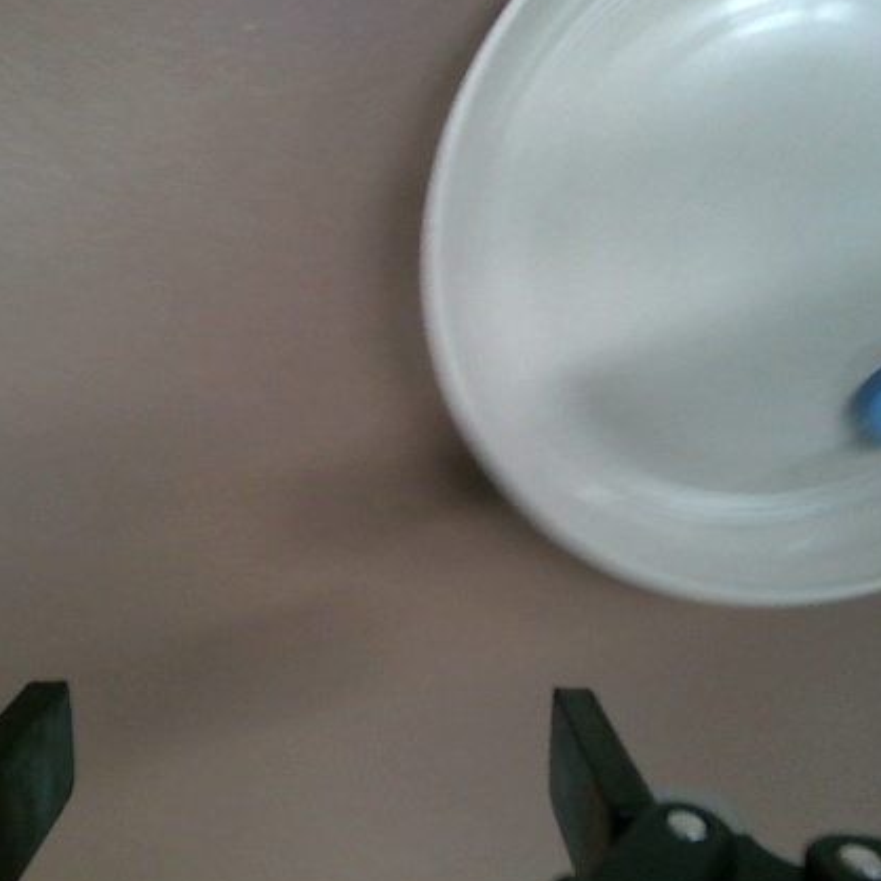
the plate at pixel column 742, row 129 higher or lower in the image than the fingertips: higher
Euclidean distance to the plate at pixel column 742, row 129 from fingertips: 17.9 cm
